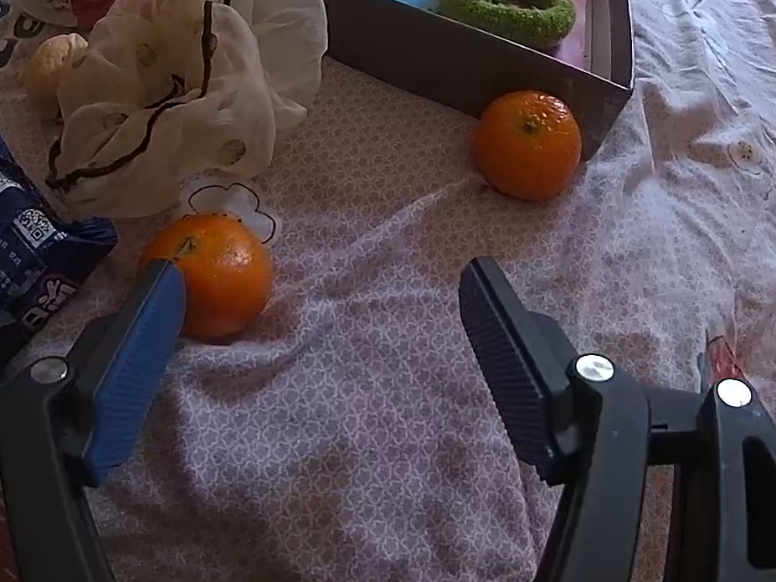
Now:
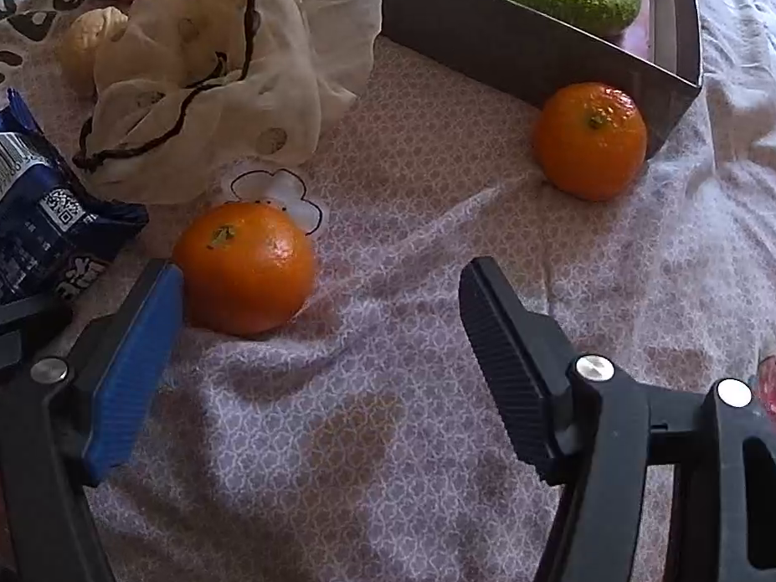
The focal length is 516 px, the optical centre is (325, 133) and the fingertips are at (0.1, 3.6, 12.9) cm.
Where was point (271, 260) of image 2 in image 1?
[232, 267]
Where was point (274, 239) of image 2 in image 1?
[234, 248]
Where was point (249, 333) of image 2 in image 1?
[214, 336]
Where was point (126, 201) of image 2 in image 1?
[97, 216]
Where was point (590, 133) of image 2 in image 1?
[526, 137]
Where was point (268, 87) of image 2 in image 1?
[226, 104]
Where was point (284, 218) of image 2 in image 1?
[241, 229]
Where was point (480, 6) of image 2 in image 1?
[420, 24]
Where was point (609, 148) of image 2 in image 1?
[544, 150]
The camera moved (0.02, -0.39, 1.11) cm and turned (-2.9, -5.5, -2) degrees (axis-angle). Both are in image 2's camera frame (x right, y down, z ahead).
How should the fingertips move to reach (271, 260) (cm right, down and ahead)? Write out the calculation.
Same point in image 1: (232, 267)
Lens distortion: small
With the camera's turn undone = (232, 267) rotated by (2.9, 5.5, 2) degrees = (279, 236)
Shift in y = 236 - 260 = -24 px
Pixels from centre = 236 - 133 = 103 px
Depth = (focal length × move down - pixels from centre × move ahead) / shift = (516 × (-0.39) - 103 × 1.11) / (-24) = (-201.24 - 114.33) / (-24) = -315.57 / (-24) = 13.1 cm
Right of the camera = (x - centre x) × depth / focal length = (271 - 325) × 13.1 / 516 = -1.4 cm
Down from the camera = (y - centre y) × depth / focal length = (260 - 133) × 13.1 / 516 = 3.2 cm
From the fingertips = (right, down, depth) - fingertips = (-1.4, 3.2, 13.1) - (0.1, 3.6, 12.9) = (-1.5, -0.4, 0.2) cm
Between the fingers? yes
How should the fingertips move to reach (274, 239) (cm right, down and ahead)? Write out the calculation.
Same point in image 1: (234, 248)
Lens distortion: small
With the camera's turn undone = (234, 248) rotated by (2.9, 5.5, 2) degrees = (282, 217)
Shift in y = 217 - 239 = -22 px
Pixels from centre = 217 - 133 = 84 px
Depth = (focal length × move down - pixels from centre × move ahead) / shift = (516 × (-0.39) - 84 × 1.11) / (-22) = (-201.24 - 93.24) / (-22) = -294.48 / (-22) = 13.4 cm
Right of the camera = (x - centre x) × depth / focal length = (274 - 325) × 13.4 / 516 = -1.3 cm
Down from the camera = (y - centre y) × depth / focal length = (239 - 133) × 13.4 / 516 = 2.8 cm
From the fingertips = (right, down, depth) - fingertips = (-1.3, 2.8, 13.4) - (0.1, 3.6, 12.9) = (-1.4, -0.8, 0.5) cm
Between the fingers? maybe
